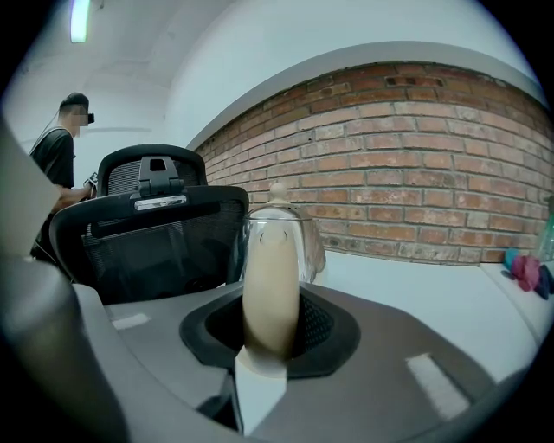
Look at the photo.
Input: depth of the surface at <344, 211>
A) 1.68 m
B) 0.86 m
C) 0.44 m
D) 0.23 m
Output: C
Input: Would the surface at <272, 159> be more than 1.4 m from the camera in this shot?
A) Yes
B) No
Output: B
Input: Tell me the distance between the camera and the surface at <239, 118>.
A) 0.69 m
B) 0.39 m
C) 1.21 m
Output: A
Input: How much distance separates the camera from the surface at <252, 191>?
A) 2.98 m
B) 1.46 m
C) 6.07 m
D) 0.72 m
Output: D
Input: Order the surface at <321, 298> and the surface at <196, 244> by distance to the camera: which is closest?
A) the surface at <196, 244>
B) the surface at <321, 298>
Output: B
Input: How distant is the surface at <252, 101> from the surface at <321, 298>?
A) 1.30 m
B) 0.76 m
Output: B
